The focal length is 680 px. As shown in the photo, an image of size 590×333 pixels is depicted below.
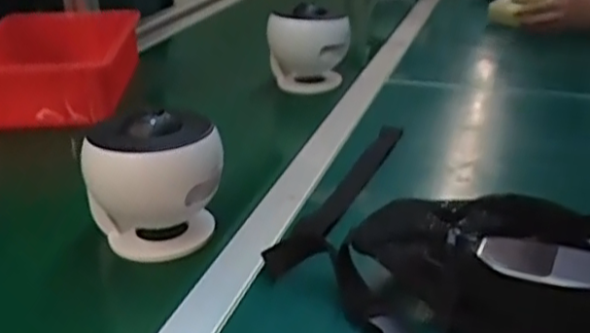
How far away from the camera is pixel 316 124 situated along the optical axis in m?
1.05

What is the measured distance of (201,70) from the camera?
4.213ft

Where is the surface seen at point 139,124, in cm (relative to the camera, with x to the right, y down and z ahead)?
(-13.2, -3.6, 57.6)

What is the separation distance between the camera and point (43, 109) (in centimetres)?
87.2

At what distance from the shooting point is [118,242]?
0.61 metres

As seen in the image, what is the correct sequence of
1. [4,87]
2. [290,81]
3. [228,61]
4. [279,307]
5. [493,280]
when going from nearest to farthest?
1. [493,280]
2. [279,307]
3. [4,87]
4. [290,81]
5. [228,61]

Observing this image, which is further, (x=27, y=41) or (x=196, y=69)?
(x=196, y=69)

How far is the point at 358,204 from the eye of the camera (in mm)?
651

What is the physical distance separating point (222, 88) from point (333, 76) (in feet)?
0.65

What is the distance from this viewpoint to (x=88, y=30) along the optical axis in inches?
40.17

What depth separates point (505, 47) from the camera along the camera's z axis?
3.553 ft

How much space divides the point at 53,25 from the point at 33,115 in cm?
24.6

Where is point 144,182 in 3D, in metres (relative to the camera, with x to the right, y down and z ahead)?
(-0.120, 0.013, 0.540)

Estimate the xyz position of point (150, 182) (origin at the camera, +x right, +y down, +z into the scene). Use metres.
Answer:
(-0.115, 0.013, 0.539)

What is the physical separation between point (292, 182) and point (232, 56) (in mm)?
248

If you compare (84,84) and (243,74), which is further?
(243,74)

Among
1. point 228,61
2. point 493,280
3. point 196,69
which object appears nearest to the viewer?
point 493,280

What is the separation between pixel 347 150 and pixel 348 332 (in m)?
0.37

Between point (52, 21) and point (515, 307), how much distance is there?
0.89 meters

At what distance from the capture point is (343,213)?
647 mm

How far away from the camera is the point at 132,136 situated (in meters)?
0.57

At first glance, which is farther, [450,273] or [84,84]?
[84,84]
